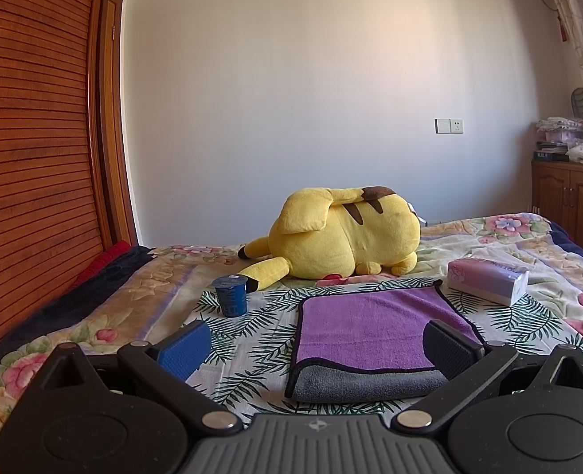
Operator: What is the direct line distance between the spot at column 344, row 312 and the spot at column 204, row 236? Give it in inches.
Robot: 59.6
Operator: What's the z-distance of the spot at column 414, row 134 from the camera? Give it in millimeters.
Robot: 1694
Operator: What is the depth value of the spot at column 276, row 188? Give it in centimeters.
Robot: 184.3
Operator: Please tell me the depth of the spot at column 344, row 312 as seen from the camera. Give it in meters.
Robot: 0.579
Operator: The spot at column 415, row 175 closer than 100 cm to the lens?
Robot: no
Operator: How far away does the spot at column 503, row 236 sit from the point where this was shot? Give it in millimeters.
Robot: 936
